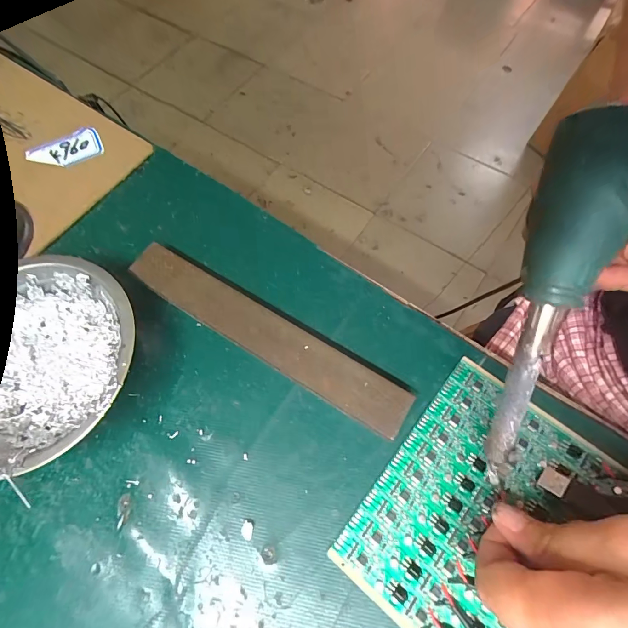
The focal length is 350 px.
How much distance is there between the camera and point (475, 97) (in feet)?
4.39

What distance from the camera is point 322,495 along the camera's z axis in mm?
205

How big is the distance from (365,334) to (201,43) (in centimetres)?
110.3

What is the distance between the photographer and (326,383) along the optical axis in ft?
0.71

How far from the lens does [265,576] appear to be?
7.53 inches

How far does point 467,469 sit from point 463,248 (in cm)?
96.0

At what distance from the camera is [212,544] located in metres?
0.20

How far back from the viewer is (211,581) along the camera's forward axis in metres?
0.19

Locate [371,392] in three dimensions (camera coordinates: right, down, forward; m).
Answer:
(0.034, 0.047, 0.212)

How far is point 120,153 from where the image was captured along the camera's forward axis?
298 mm

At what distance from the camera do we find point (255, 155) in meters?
1.02

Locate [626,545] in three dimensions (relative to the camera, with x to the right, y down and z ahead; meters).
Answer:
(0.117, 0.087, 0.132)

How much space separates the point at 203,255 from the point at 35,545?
0.20 meters

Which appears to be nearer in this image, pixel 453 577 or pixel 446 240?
pixel 453 577

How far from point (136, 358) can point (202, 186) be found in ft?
0.47

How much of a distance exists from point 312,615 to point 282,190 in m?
0.99

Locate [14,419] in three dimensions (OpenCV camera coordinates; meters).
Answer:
(-0.185, 0.066, 0.218)

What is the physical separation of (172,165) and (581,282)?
29.2cm

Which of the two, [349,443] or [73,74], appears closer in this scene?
[349,443]

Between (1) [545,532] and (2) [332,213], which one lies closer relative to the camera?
(1) [545,532]

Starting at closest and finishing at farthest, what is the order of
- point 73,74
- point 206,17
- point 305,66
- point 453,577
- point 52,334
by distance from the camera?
point 453,577, point 52,334, point 206,17, point 305,66, point 73,74

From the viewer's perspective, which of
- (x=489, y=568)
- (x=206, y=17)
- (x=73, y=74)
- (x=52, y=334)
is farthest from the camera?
(x=73, y=74)

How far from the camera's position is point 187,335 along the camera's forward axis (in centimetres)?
24.4
